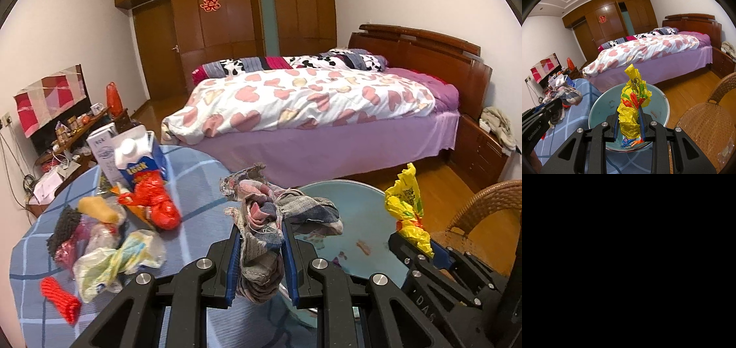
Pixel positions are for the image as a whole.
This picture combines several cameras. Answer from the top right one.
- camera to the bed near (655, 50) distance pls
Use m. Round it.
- About 0.69 m.
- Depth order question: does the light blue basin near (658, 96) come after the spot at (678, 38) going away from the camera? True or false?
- False.
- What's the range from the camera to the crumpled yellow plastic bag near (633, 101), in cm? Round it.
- About 11 cm.
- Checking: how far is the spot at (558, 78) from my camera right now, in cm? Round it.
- About 30 cm.
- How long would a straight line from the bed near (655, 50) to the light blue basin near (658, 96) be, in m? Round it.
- About 0.62 m.
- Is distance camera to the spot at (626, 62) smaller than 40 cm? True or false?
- False.
